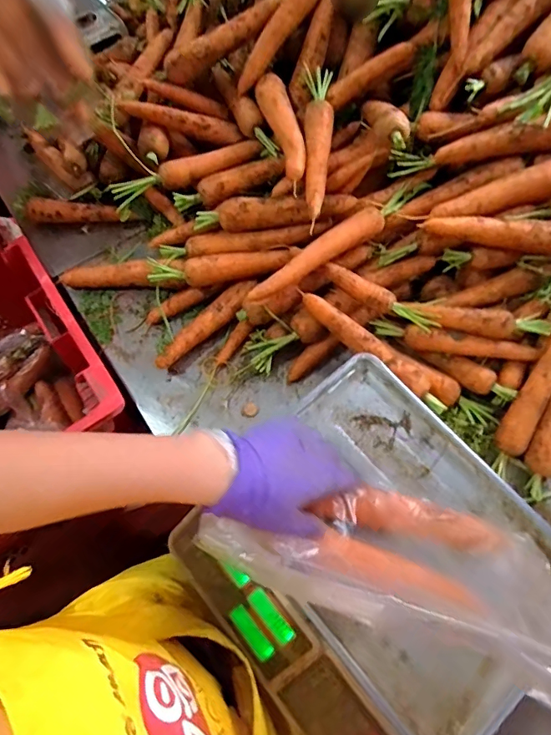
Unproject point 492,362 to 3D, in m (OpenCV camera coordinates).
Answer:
(0.300, -0.008, 0.643)

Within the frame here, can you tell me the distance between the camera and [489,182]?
24.08 inches

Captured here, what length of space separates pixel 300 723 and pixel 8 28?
826 mm

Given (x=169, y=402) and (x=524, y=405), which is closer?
(x=524, y=405)

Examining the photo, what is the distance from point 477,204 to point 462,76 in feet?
0.58

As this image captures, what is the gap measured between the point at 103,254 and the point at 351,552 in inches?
23.72

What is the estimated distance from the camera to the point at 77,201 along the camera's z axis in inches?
29.10

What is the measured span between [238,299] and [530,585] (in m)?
0.48

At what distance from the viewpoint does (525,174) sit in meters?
0.59

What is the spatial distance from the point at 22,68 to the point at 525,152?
2.119 feet

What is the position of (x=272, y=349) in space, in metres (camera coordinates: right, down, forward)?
(-0.004, -0.025, 0.645)

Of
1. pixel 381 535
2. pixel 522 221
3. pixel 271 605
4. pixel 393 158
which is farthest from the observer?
pixel 393 158

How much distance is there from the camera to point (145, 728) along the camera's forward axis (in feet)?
0.88

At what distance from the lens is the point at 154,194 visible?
778 millimetres

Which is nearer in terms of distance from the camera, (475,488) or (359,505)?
(359,505)

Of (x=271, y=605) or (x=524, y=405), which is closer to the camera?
(x=271, y=605)

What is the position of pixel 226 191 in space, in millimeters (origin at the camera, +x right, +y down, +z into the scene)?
(-74, -265, 700)

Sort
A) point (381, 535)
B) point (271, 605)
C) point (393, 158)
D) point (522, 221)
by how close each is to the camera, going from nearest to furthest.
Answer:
point (381, 535) → point (271, 605) → point (522, 221) → point (393, 158)

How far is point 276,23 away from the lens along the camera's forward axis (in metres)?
0.66

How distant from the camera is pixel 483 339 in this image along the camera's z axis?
0.61 metres

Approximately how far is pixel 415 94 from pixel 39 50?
50.6 centimetres

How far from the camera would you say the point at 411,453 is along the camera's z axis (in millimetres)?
512

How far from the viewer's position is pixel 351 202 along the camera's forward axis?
638mm
